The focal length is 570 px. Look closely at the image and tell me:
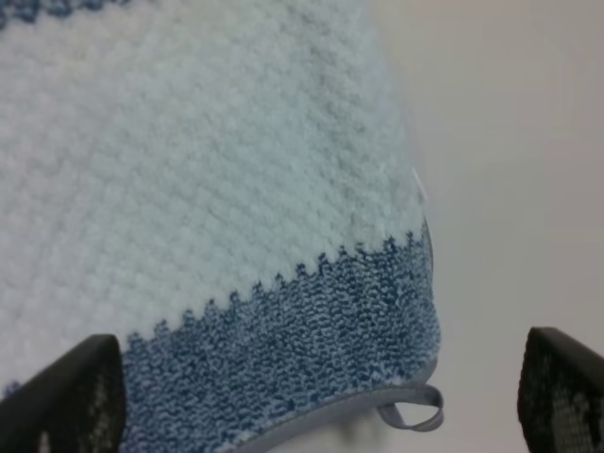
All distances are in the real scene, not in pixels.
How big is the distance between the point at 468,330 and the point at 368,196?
11.1 cm

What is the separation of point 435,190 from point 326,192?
0.075 m

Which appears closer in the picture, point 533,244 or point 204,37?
point 204,37

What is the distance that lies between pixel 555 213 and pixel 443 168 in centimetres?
7.4

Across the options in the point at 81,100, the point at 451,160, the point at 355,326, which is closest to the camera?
the point at 81,100

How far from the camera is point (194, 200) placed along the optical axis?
7.09 inches

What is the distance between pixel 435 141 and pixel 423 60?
34mm

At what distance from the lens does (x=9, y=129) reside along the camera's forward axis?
0.166m

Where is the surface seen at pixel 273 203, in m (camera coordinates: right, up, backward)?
(-0.010, 0.008, -0.187)

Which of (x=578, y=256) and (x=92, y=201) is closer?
(x=92, y=201)

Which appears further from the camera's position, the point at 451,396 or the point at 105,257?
the point at 451,396

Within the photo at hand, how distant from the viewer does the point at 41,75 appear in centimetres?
16.4

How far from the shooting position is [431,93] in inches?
9.59

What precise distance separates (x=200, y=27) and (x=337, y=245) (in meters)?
0.081

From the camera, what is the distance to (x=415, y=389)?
0.660ft

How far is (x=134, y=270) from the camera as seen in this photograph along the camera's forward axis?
0.177 m

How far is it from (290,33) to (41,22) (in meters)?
0.072

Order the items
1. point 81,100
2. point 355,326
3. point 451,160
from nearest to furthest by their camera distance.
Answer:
point 81,100 < point 355,326 < point 451,160

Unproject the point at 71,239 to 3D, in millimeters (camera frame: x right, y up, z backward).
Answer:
(-70, -3, -173)

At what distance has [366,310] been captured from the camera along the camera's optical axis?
0.644 ft

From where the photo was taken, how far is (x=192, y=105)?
176 millimetres

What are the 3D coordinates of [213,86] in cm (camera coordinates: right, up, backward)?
(-2.8, 4.4, -17.7)

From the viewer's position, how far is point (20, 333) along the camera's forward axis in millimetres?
176
